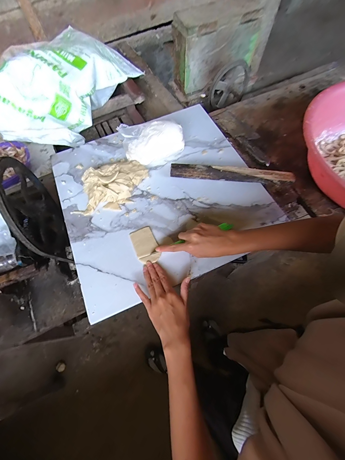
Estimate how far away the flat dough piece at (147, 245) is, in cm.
47.2
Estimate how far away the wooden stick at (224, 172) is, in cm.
52.6
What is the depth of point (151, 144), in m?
0.508
